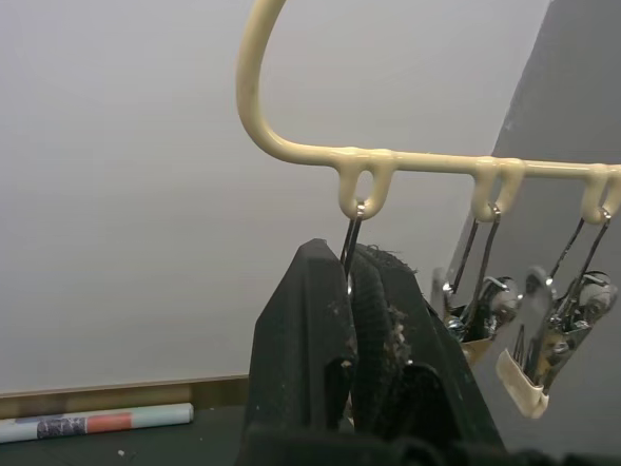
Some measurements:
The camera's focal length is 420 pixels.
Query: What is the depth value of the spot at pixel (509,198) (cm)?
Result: Depth: 14.1 cm.
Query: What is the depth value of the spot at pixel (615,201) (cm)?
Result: Depth: 15.5 cm.
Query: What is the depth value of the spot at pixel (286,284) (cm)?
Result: Depth: 8.0 cm.
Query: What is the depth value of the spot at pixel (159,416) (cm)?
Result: Depth: 89.7 cm.
